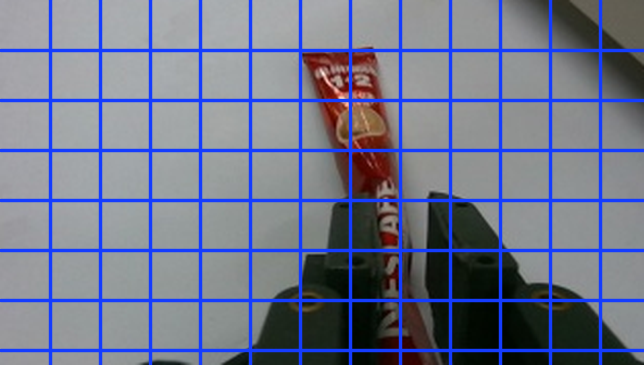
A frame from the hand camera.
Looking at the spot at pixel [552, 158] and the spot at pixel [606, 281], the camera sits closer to the spot at pixel [606, 281].
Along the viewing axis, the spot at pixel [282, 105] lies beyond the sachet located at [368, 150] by 5.3 cm.
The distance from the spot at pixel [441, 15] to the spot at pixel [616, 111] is 7.5 cm.
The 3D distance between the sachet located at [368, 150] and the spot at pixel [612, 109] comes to 9.3 cm.
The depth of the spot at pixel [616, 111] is 13.8 cm.
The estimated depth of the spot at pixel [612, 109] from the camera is 13.9 cm.
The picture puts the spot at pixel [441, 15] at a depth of 17.6 cm.
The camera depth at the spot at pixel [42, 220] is 14.0 cm.
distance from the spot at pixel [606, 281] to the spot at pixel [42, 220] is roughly 16.1 cm
